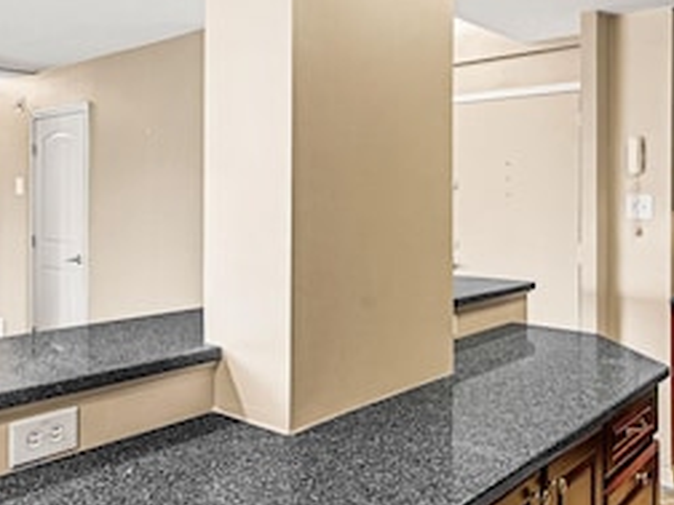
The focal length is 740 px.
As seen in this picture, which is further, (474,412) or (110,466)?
(474,412)

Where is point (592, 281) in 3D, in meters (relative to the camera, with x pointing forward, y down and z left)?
(3.58, 0.13, -1.23)

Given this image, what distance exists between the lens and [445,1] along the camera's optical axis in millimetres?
1866

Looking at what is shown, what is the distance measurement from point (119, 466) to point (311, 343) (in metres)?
0.43

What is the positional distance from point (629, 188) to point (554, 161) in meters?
0.48

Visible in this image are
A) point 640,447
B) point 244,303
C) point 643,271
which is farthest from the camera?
point 643,271

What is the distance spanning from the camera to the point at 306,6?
4.80 feet

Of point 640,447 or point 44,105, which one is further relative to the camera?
point 44,105

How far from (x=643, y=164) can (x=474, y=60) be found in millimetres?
1224

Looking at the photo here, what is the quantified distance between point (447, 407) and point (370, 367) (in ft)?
0.65

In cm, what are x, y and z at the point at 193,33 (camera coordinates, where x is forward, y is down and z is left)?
(448, -138, 89)

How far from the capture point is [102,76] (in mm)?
5274

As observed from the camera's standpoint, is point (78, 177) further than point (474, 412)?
Yes

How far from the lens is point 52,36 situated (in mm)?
4475

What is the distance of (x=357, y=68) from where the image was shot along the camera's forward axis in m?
1.61

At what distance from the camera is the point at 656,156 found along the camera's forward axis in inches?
136

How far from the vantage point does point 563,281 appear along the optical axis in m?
3.99

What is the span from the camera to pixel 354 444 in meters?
1.47

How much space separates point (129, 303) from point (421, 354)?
3653 mm

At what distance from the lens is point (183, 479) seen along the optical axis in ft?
4.27

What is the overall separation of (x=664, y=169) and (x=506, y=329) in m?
1.44

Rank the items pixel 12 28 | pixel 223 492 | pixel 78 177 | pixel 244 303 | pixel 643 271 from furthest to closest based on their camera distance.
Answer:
pixel 78 177, pixel 12 28, pixel 643 271, pixel 244 303, pixel 223 492

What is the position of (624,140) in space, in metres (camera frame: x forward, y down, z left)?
(3.55, -0.56, -1.40)
